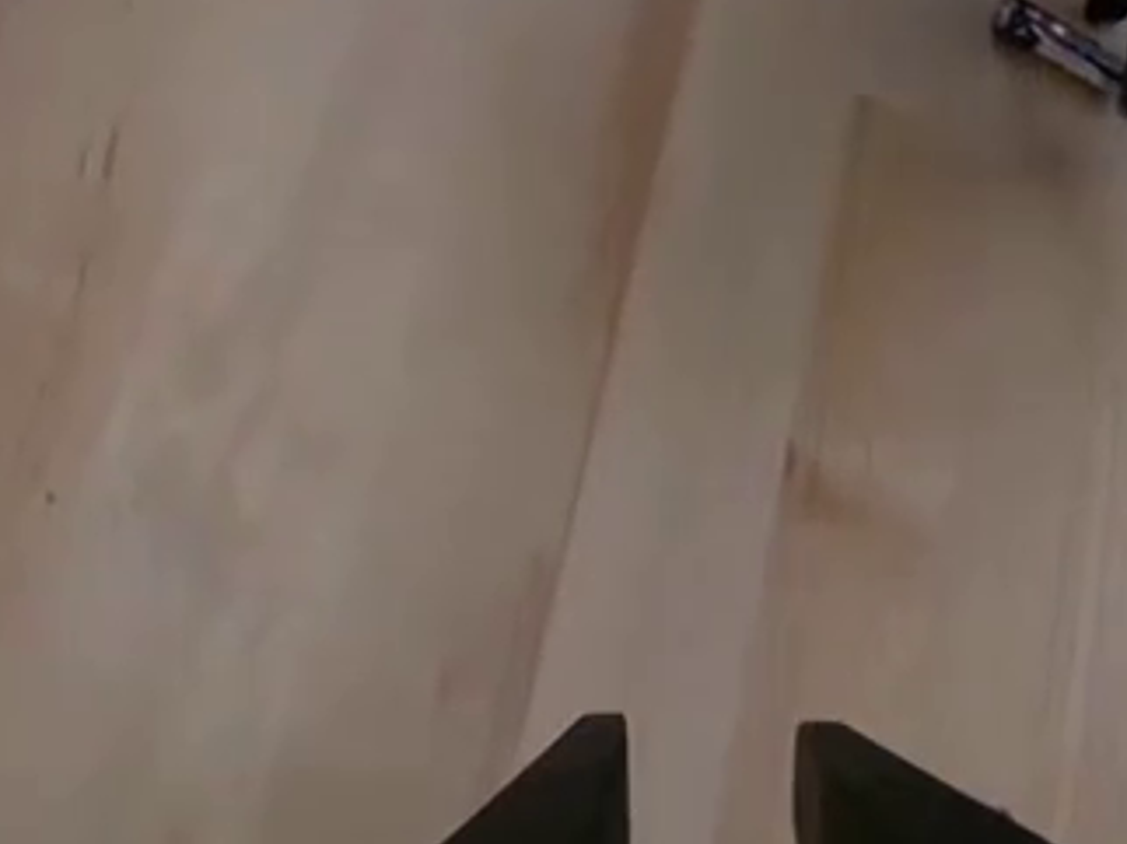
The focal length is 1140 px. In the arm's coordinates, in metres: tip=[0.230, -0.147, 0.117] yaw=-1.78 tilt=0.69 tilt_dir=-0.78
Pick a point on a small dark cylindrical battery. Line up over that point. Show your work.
Small dark cylindrical battery: at (1027, 26)
Going straight down, the gripper lands at: (402, 794)
Offset right in the image ≈ 0.159 m
Offset up in the image ≈ 0.204 m
Image right, in the arm's axes = (cos(yaw), sin(yaw)) = (cos(-1.78), sin(-1.78)) = (-0.208, -0.978)
Image up, in the arm's axes = (-sin(yaw), cos(yaw)) = (0.978, -0.208)
Move = offset right × image right + offset up × image up = 0.159 × (-0.208, -0.978) + 0.204 × (0.978, -0.208) = (0.166, -0.198) m
New position = tip + move = (0.230, -0.147) + (0.166, -0.198) = (0.396, -0.345) m
Distance to move = √(0.166² + (-0.198)²) = 0.258 m
Lined up before moving (within 0.02 m)? 0.258 ≥ 0.02, so no
